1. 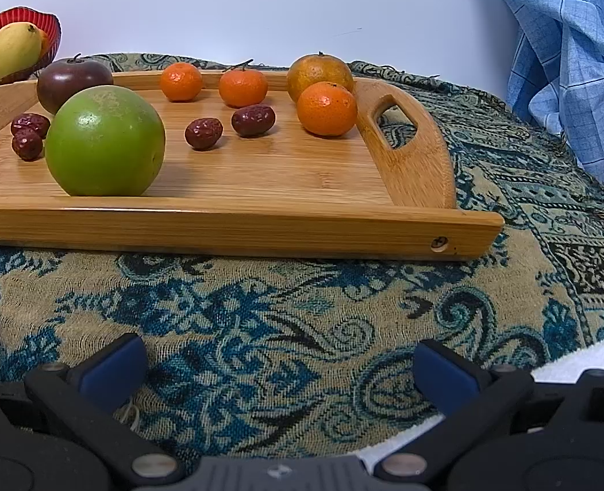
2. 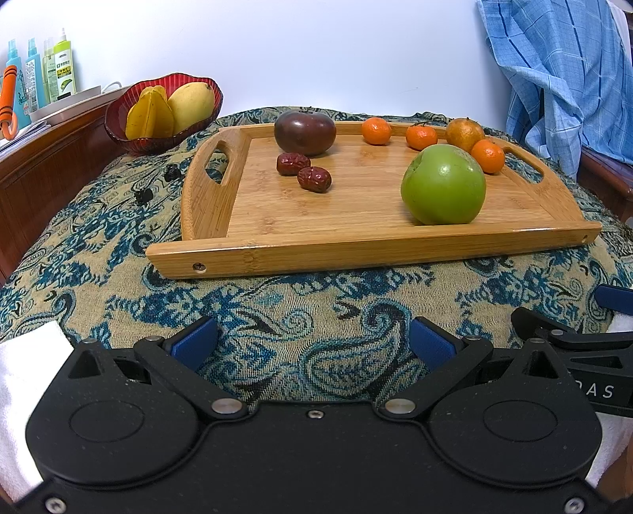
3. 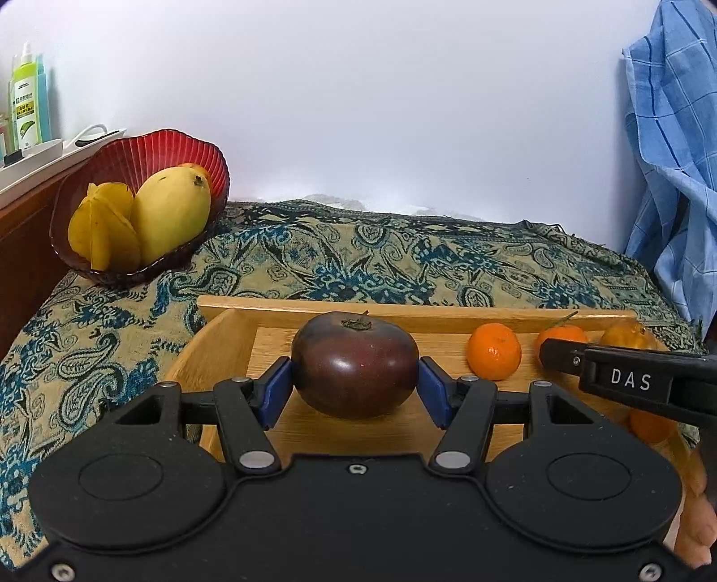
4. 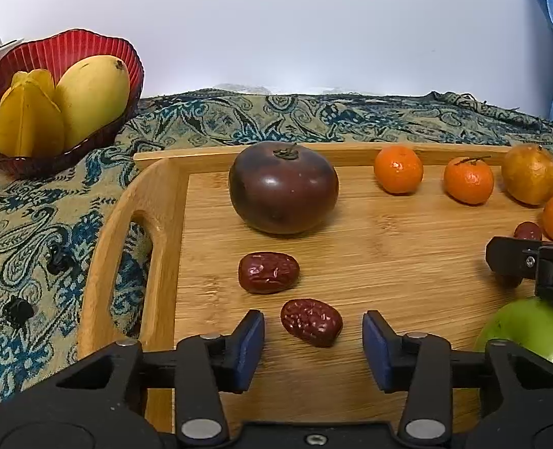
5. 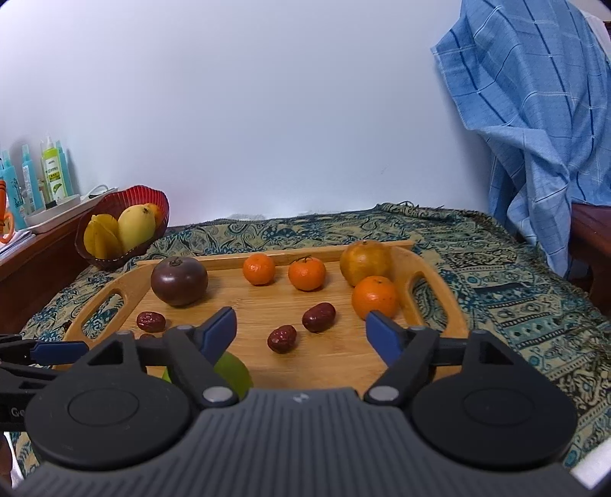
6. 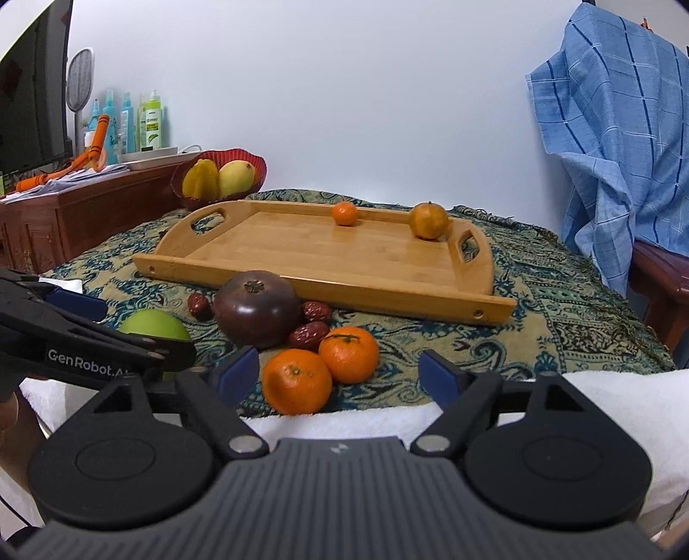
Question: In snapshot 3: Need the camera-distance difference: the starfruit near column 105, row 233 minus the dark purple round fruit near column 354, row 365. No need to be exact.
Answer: 0.09 metres

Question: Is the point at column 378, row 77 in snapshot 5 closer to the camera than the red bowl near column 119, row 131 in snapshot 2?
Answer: No

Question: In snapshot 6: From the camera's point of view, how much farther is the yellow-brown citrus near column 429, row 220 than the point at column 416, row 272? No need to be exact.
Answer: 0.07 metres

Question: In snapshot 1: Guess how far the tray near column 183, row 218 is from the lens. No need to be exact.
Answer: 0.17 metres

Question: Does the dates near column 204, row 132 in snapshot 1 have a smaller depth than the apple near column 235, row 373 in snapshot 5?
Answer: No

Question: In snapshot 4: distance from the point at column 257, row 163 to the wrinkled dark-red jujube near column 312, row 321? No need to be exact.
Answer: 0.10 metres

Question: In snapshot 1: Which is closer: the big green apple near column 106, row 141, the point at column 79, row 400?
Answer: The point at column 79, row 400

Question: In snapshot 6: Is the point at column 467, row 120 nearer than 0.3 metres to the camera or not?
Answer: No

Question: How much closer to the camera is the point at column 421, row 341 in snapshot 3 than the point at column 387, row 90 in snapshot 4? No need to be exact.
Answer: 0.39 metres

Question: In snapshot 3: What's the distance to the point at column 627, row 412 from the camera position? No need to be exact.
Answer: 0.16 metres

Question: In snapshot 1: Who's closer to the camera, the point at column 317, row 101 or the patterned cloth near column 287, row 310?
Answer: The patterned cloth near column 287, row 310

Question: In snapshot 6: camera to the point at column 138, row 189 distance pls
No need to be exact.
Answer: 0.58 metres

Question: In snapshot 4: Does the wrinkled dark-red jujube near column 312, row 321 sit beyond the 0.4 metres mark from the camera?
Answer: No

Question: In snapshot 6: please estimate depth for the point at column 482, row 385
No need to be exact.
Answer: 0.08 metres

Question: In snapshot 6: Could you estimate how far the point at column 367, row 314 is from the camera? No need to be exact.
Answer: 0.27 metres

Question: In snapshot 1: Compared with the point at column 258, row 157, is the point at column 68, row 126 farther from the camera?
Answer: No

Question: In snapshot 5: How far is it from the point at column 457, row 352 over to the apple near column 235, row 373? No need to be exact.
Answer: 0.12 metres

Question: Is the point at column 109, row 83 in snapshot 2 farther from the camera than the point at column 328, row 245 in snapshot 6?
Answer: Yes

